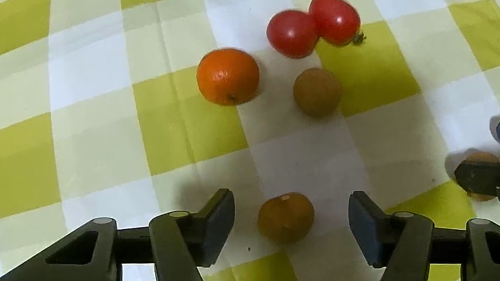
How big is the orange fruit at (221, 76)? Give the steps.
Physical span ~ 3.2 cm
Opposite edges: (196, 76), (259, 76)
Span in the image = 259 - 196 = 63 px
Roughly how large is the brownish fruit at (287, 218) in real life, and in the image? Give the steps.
Physical span ~ 2.7 cm
Opposite edges: (258, 226), (314, 211)
Span in the image = sqrt((314 - 258)**2 + (226 - 211)**2) = 58 px
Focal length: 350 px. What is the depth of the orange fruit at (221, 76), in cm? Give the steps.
Distance = focal length * physical span / span in the image = 350 * 3.2 / 63 = 17.8 cm
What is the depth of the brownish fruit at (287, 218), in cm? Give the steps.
Distance = focal length * physical span / span in the image = 350 * 2.7 / 58 = 16.3 cm
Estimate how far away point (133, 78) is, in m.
0.190
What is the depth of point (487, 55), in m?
0.226
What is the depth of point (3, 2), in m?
0.195
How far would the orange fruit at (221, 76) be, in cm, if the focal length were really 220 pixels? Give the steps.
Distance = focal length * physical span / span in the image = 220 * 3.2 / 63 = 11.2 cm
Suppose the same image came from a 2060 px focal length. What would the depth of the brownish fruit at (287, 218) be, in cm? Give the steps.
Distance = focal length * physical span / span in the image = 2060 * 2.7 / 58 = 95.9 cm
